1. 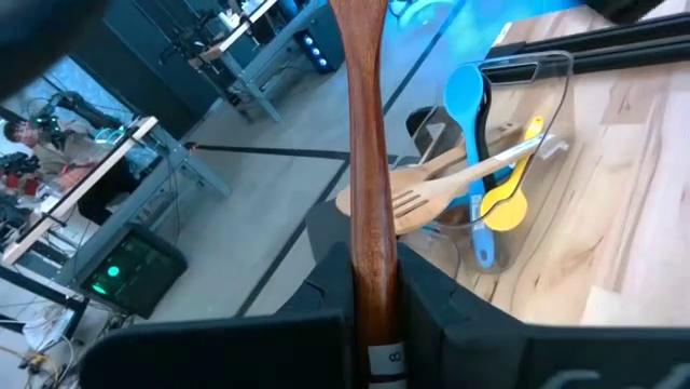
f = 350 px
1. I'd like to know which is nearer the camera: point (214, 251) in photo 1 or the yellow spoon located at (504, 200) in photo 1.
The nearer one is the yellow spoon located at (504, 200) in photo 1.
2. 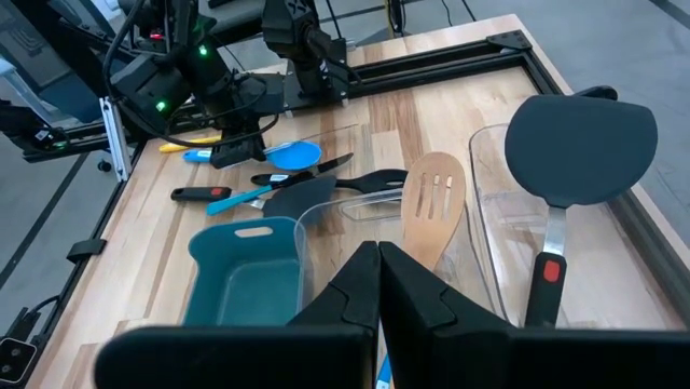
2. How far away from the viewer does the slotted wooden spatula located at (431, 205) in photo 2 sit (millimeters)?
The slotted wooden spatula located at (431, 205) in photo 2 sits about 333 mm away.
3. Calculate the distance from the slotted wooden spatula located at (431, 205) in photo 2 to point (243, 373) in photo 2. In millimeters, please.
Roughly 313 mm.
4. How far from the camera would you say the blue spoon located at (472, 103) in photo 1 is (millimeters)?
Maybe 442 mm.
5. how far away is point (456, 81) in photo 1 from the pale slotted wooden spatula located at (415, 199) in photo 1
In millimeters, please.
approx 217 mm
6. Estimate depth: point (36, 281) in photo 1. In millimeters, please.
Somewhere near 2663 mm.
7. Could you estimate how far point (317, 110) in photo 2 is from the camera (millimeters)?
Approximately 638 mm.
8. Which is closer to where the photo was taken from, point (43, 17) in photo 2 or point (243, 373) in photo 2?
It looks like point (243, 373) in photo 2 is nearer.
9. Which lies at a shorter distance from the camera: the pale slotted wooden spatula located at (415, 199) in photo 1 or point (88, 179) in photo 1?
The pale slotted wooden spatula located at (415, 199) in photo 1.
